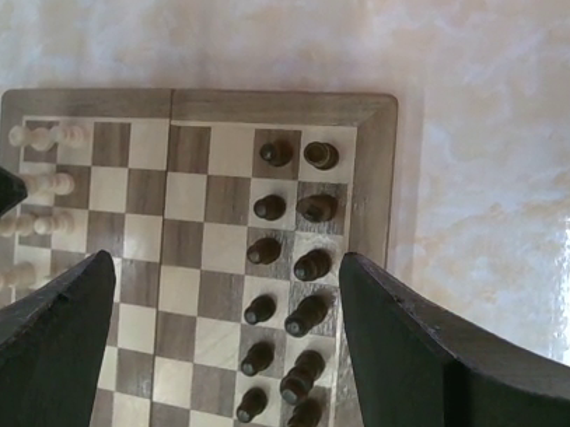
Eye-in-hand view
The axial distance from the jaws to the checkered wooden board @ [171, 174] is 16 centimeters.
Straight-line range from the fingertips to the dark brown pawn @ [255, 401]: 21 centimeters.
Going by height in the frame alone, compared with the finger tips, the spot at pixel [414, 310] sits lower.
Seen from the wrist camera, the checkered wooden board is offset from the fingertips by 4 centimeters left.
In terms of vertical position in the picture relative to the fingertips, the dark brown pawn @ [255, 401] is further down.
